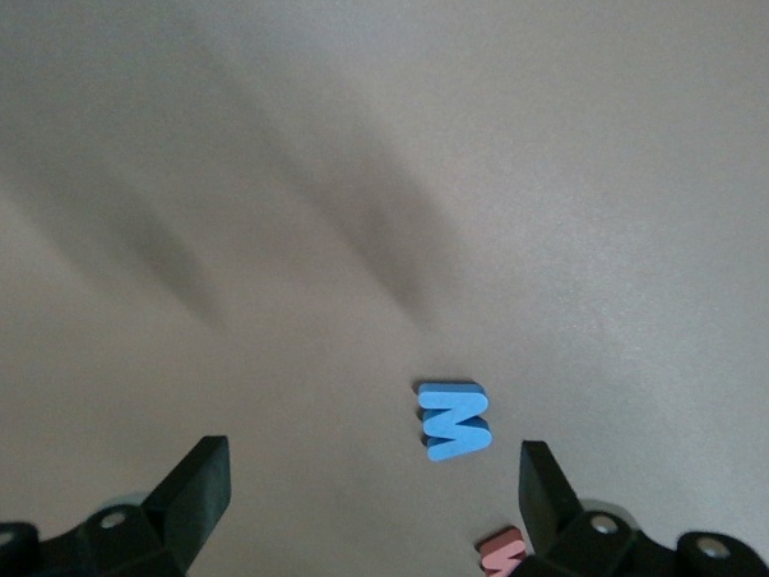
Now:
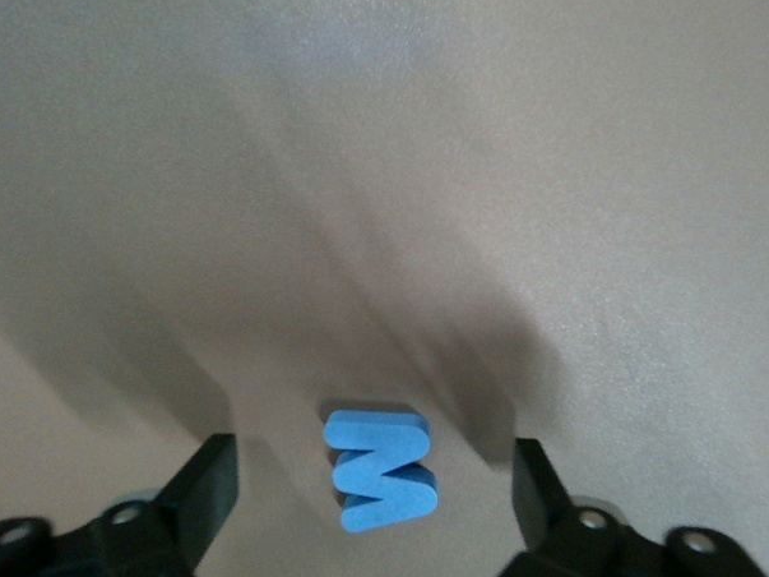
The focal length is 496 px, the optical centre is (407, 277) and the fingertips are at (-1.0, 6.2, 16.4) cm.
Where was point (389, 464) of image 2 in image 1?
[461, 417]
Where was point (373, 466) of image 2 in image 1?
[449, 419]
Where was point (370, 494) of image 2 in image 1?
[447, 436]
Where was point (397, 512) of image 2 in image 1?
[465, 447]
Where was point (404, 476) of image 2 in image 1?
[470, 424]
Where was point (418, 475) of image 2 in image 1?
[479, 423]
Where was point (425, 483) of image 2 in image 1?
[483, 428]
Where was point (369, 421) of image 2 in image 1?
[446, 390]
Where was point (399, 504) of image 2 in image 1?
[466, 442]
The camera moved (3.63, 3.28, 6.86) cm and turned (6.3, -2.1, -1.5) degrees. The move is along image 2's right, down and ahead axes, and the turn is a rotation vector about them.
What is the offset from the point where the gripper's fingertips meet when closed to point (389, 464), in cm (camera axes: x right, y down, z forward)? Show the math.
Match in image 1: (461, 417)
Lens distortion: small
Corrected for the turn = (461, 417) rotated by (-6.3, 2.1, 1.5) degrees = (477, 481)
Disparity in x = 477 - 389 = 88 px
Pixels from centre = 477 - 407 = 70 px
Depth = (focal length * move right - pixels from centre * move ahead) / disparity = (496 * 3.63 - 70 * 6.86) / 88 = (1800.48 - 480.2) / 88 = 1320.28 / 88 = 15.0 cm
Right of the camera = (x - centre x) * depth / focal length = (389 - 407) * 15.0 / 496 = -0.5 cm
Down from the camera = (y - centre y) * depth / focal length = (464 - 277) * 15.0 / 496 = 5.7 cm
Offset = (right, down, depth) - fingertips = (-0.5, 5.7, 15.0) - (-1.0, 6.2, 16.4) = (0.5, -0.5, -1.4) cm
Would the fingertips close on that exact spot? yes
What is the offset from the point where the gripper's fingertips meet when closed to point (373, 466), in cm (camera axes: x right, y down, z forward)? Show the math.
Match in image 1: (449, 419)
Lens distortion: small
Corrected for the turn = (449, 419) rotated by (-6.3, 2.1, 1.5) degrees = (465, 482)
Disparity in x = 465 - 373 = 92 px
Pixels from centre = 465 - 407 = 58 px
Depth = (focal length * move right - pixels from centre * move ahead) / disparity = (496 * 3.63 - 58 * 6.86) / 92 = (1800.48 - 397.88) / 92 = 1402.6 / 92 = 15.2 cm
Right of the camera = (x - centre x) * depth / focal length = (373 - 407) * 15.2 / 496 = -1.0 cm
Down from the camera = (y - centre y) * depth / focal length = (466 - 277) * 15.2 / 496 = 5.8 cm
Offset = (right, down, depth) - fingertips = (-1.0, 5.8, 15.2) - (-1.0, 6.2, 16.4) = (0.0, -0.4, -1.2) cm
Would the fingertips close on that exact spot? yes
